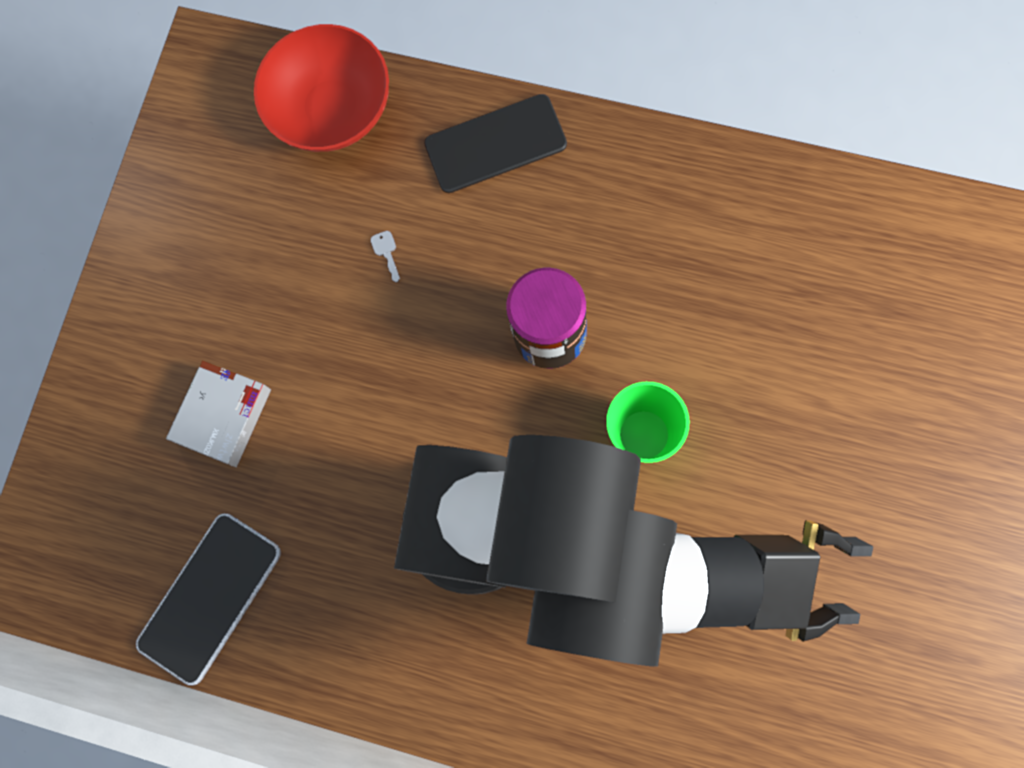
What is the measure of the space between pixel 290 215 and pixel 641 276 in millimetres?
379

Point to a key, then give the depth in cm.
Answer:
(385, 250), 113.6 cm

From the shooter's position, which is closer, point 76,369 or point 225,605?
point 225,605

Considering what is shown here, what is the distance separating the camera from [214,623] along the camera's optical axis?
1061 mm

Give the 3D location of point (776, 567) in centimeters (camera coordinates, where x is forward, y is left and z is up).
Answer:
(85.7, -21.0, -14.5)

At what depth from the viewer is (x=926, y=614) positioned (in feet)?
3.362

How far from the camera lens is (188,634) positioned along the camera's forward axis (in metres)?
1.061

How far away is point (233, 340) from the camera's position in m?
1.130

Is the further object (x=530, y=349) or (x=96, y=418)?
(x=96, y=418)

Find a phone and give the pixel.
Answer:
[495, 143]

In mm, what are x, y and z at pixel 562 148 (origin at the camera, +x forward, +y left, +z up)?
(1142, -53, 249)

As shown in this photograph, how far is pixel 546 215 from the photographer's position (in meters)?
1.135

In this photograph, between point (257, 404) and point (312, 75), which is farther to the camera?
point (312, 75)

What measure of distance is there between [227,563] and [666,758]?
46.4 centimetres

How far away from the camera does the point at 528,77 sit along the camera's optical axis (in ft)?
6.366

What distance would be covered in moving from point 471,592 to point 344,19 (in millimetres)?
1325

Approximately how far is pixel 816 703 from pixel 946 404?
0.318 meters

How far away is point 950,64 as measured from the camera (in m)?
1.890

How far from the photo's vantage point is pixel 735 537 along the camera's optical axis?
87.9 centimetres
